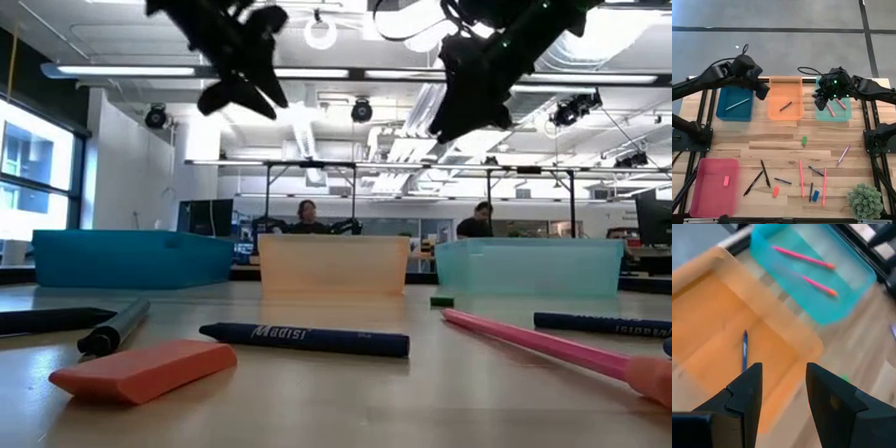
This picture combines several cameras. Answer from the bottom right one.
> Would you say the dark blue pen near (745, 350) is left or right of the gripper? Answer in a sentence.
In the photo, the dark blue pen near (745, 350) is found to the left of the gripper.
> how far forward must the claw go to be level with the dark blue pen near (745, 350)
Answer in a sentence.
Along where the gripper points, the separation between its tips and the dark blue pen near (745, 350) is 9.4 inches.
